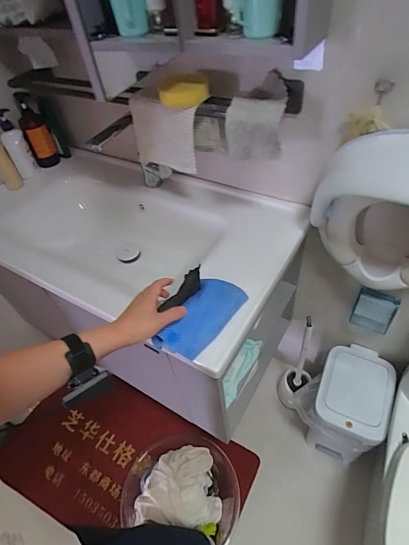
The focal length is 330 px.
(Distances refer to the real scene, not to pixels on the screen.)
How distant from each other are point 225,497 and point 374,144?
1046mm

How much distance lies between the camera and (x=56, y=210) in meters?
0.990

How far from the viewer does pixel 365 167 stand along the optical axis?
1.986ft

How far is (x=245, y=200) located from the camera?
0.850m

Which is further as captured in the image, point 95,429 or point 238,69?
point 95,429

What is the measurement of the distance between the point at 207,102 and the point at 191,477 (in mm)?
1012

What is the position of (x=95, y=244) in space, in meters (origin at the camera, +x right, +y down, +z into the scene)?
(-0.315, -0.082, 0.964)

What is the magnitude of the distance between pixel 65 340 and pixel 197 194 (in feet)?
1.833

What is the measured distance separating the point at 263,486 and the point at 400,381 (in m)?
0.590

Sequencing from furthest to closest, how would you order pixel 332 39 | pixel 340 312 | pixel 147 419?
pixel 147 419 > pixel 340 312 > pixel 332 39

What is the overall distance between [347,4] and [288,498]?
1302 mm

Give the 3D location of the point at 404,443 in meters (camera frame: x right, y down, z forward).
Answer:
(0.471, 0.404, 0.784)

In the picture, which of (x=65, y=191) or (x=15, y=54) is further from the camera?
(x=65, y=191)

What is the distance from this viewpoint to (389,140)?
1.893 ft

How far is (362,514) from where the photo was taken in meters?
0.981

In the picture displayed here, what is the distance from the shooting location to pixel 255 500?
1.112m

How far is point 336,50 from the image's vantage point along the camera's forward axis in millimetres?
577

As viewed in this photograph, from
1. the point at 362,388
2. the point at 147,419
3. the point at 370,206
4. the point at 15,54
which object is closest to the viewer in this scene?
the point at 370,206

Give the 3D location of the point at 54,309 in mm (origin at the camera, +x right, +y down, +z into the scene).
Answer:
(-418, 104, 926)

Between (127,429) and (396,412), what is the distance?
86.7 cm

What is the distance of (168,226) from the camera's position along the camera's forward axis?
910 millimetres

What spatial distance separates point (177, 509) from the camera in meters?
0.895

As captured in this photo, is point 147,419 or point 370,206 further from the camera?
point 147,419
